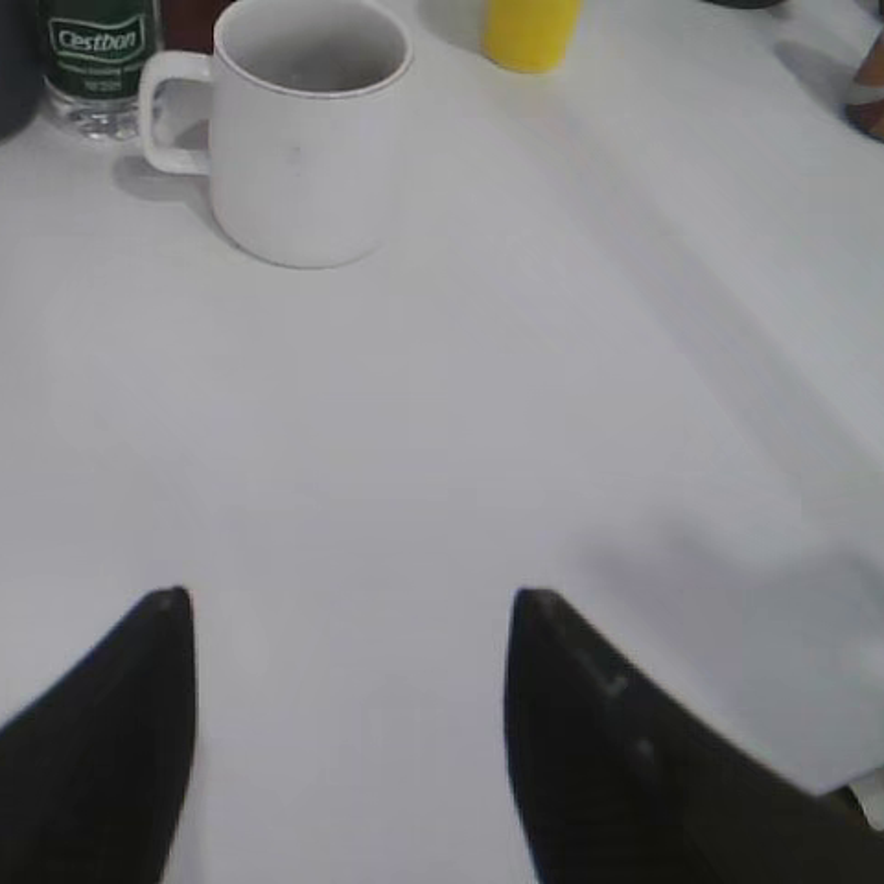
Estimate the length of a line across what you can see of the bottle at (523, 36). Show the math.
Actual size ≈ 4.7 cm
Edge pixels: (485, 36), (569, 36)
Size in pixels = 569 - 485 = 84 px
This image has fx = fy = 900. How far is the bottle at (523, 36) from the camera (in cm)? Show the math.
Distance from the camera = focal length · actual size / size in pixels = 900 · 4.7 / 84 = 50.4 cm
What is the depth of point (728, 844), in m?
0.065
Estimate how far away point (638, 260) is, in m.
0.429
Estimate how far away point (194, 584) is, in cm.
31.0
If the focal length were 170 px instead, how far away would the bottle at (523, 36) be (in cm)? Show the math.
Distance from the camera = focal length · actual size / size in pixels = 170 · 4.7 / 84 = 9.5 cm
